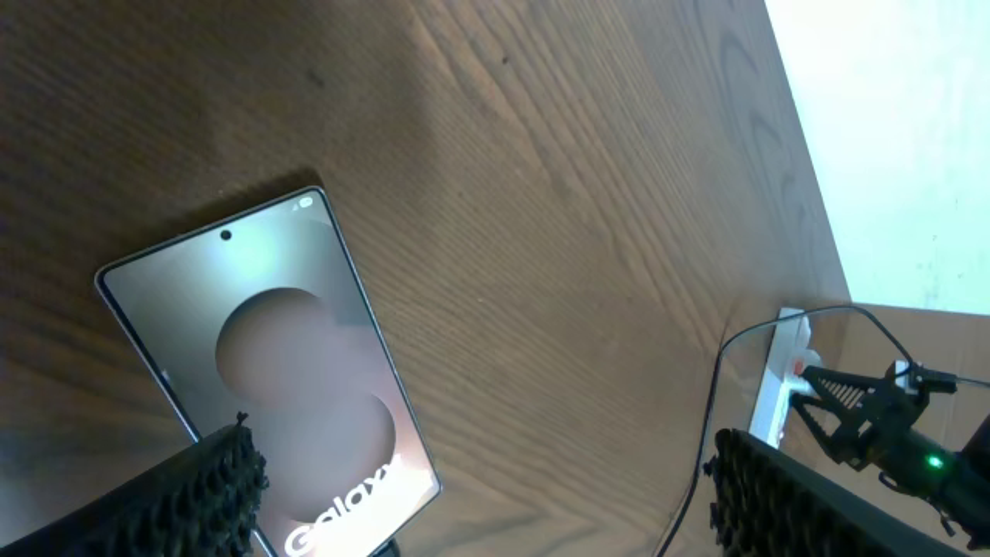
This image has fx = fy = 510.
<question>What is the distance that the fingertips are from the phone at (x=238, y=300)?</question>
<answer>roughly 0.121 m</answer>
